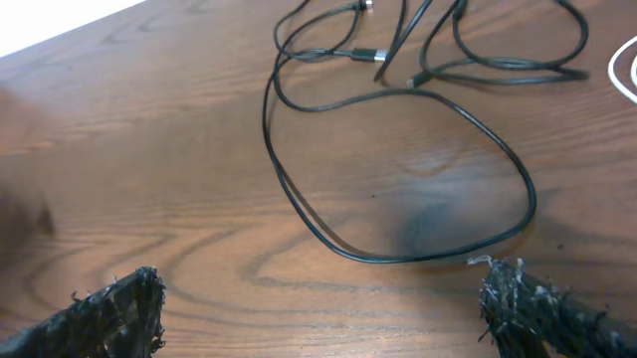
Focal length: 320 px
The distance from the camera to the spot at pixel column 260, row 286 is 28.3 centimetres.
Measured point to point, the spot at pixel column 153, row 31 and the spot at pixel column 388, row 65 are 45.6 centimetres apart.
The depth of the spot at pixel column 227, row 302 is 28.6 centimetres.
The camera sees the spot at pixel column 388, row 65 at a depth of 35.2 centimetres.
Seen from the camera, of the spot at pixel column 159, row 161 and the spot at pixel column 153, row 31 the further one is the spot at pixel column 153, row 31.
